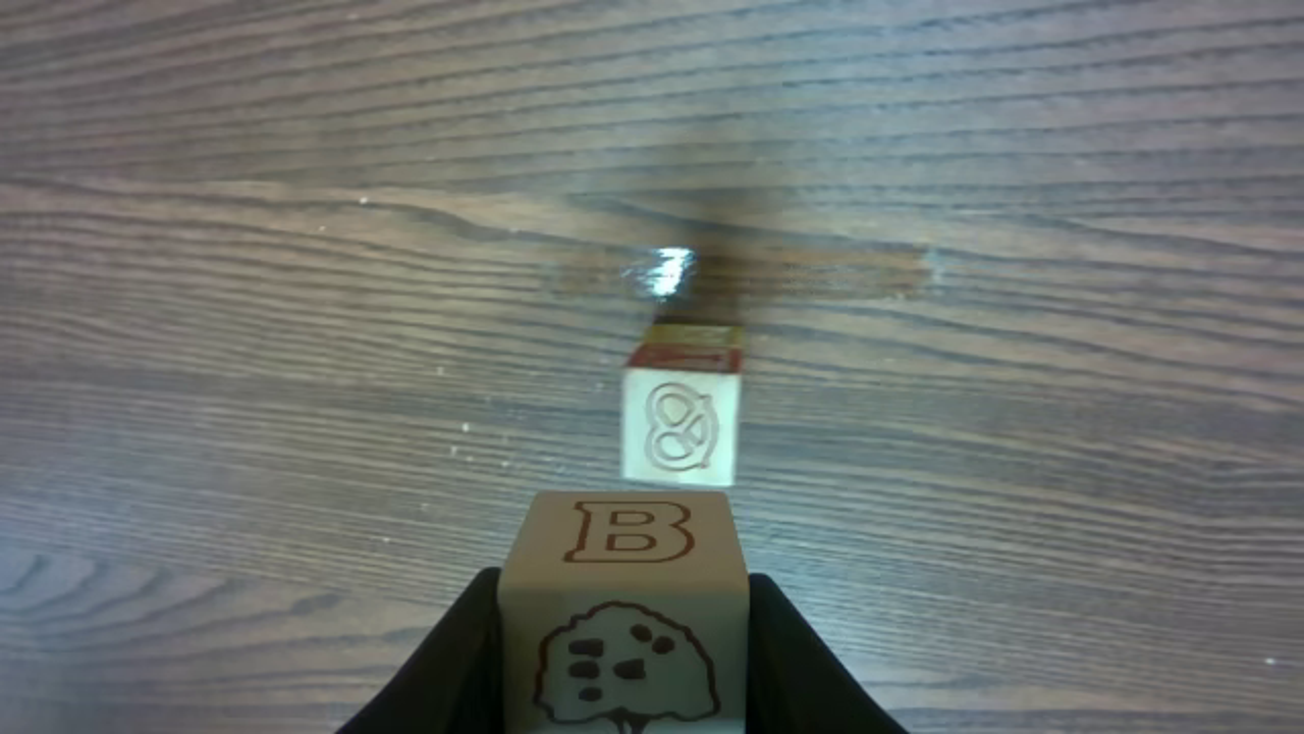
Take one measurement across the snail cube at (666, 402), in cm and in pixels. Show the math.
Real span ≈ 2.9 cm
Endpoints: (624, 400), (738, 407)
Span in the image = √((738 − 624)² + (407 − 400)²) = 114 px
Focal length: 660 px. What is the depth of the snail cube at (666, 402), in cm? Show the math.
Distance from the camera = focal length × real span / span in the image = 660 × 2.9 / 114 = 16.8 cm
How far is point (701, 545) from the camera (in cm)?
8.9
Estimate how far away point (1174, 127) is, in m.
0.188
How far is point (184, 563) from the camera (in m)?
0.284
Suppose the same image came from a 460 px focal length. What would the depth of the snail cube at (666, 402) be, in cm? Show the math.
Distance from the camera = focal length × real span / span in the image = 460 × 2.9 / 114 = 11.7 cm
